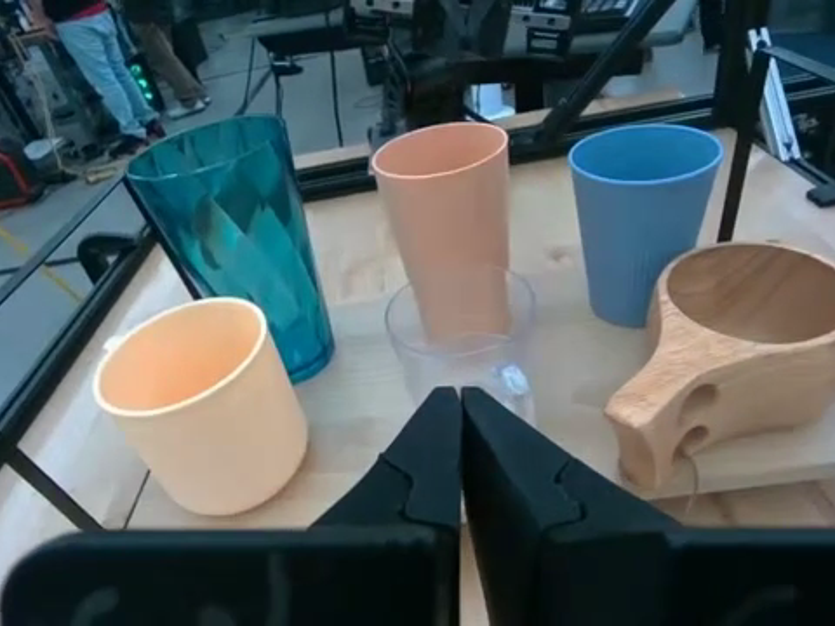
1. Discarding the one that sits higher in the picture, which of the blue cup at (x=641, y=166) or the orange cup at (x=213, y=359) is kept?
the orange cup
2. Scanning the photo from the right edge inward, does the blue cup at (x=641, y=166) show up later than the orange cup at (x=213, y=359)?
no
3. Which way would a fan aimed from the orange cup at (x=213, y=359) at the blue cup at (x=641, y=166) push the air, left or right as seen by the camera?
right
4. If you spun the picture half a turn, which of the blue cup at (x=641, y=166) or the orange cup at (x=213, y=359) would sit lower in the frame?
the blue cup
